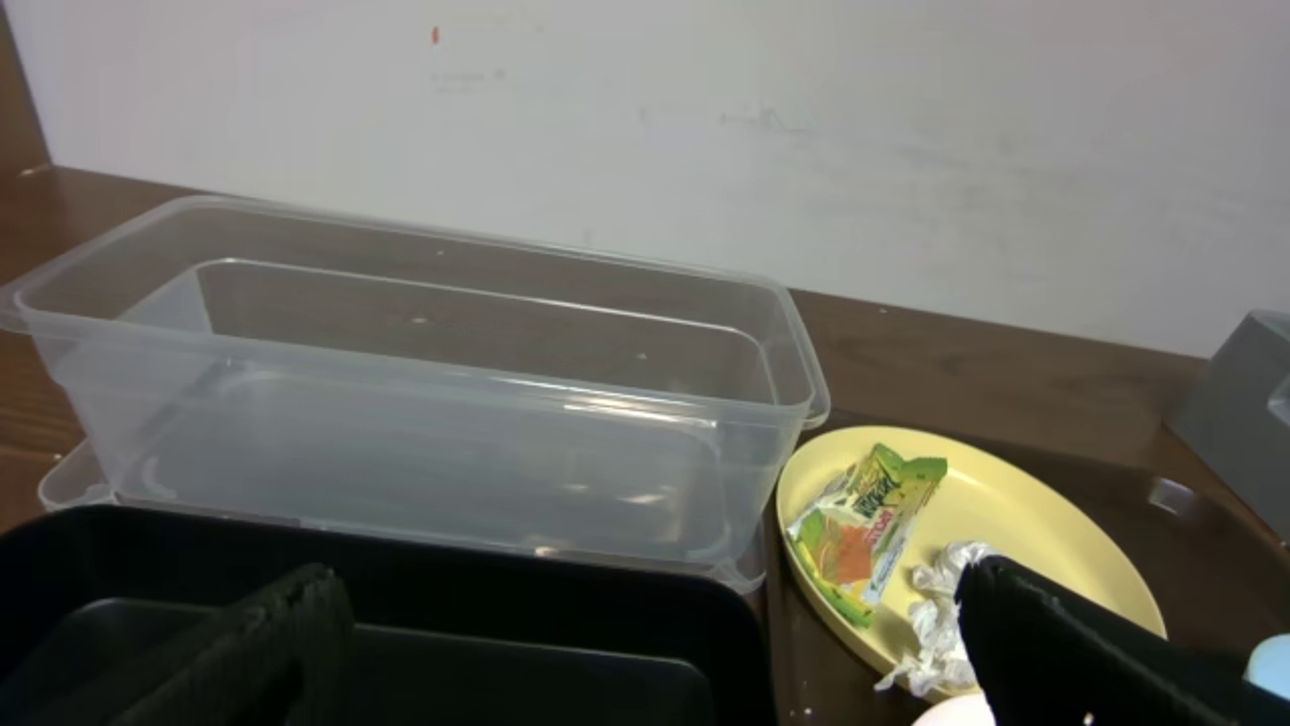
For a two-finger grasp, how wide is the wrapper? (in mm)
48 mm
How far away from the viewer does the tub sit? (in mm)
246 mm
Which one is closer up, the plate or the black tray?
the black tray
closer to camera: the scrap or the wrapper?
the scrap
